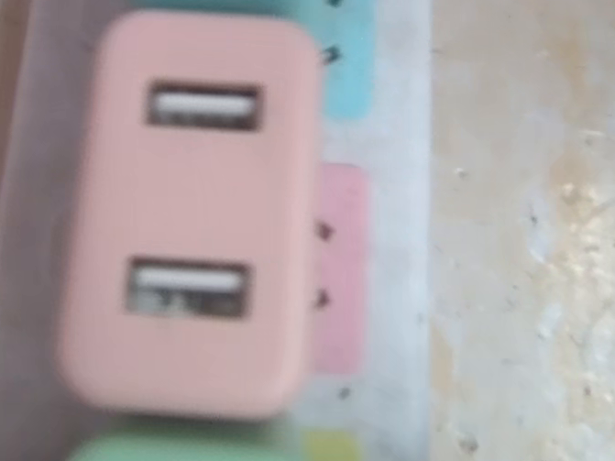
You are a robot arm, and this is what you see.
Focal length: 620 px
true width of the pink charger: 2.5 cm.
the pink charger vs the white power strip closest: The pink charger.
object length the pink charger: 3.9 cm.
